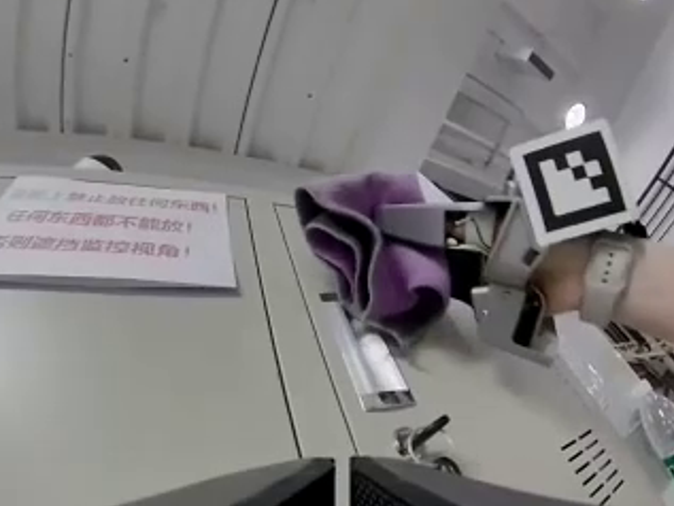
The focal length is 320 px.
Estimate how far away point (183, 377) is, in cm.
16.3
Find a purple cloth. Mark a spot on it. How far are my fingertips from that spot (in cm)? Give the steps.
Where the fingertips would meet: pixel (361, 442), depth ≈ 11.0 cm
Purple cloth: pixel (394, 283), depth ≈ 23.5 cm
Forward = object depth - fingertip depth = 23.5 - 11.0 = 12.5 cm
Right of the fingertips ≈ 3.2 cm
Down from the fingertips ≈ -6.1 cm
Distance = √(forward² + right² + down²) = √(12.5² + 3.2² + (-6.1)²) = 14.3 cm
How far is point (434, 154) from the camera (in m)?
3.811
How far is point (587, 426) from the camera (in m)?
0.252
